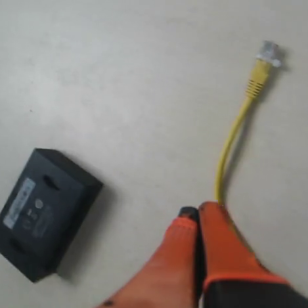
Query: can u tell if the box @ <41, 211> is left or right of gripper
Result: left
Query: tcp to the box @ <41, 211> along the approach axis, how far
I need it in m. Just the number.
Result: 0.108
